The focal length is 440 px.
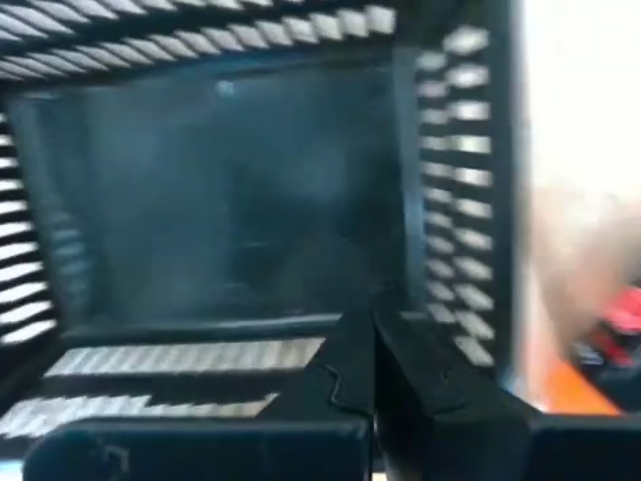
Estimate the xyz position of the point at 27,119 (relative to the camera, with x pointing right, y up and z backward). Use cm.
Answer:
(-9.6, 3.9, -14.5)

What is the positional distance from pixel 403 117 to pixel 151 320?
11.0 cm

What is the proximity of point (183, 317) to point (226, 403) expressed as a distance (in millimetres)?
39

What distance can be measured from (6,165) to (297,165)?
0.10 metres

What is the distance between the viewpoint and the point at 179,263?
15.0cm

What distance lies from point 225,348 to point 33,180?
0.283 ft

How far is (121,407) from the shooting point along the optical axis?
0.13 metres

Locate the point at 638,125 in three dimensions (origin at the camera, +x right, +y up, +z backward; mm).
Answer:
(93, 34, -125)

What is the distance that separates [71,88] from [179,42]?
1.71 inches

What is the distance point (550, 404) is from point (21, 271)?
172 mm

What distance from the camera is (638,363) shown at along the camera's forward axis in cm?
11.2

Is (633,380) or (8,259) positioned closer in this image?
(633,380)

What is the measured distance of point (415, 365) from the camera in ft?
0.24

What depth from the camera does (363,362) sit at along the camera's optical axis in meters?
0.07

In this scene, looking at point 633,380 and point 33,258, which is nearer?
point 633,380

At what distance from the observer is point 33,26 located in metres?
0.11

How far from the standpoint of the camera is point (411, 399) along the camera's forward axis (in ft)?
0.22

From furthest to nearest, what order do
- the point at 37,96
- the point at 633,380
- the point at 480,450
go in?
the point at 37,96
the point at 633,380
the point at 480,450

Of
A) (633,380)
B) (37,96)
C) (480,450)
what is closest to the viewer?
(480,450)

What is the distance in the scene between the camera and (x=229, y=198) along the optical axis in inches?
5.64

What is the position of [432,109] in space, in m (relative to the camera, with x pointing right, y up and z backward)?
(0.032, 0.037, -0.122)

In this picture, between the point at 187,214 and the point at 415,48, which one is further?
the point at 187,214

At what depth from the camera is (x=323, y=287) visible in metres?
0.15
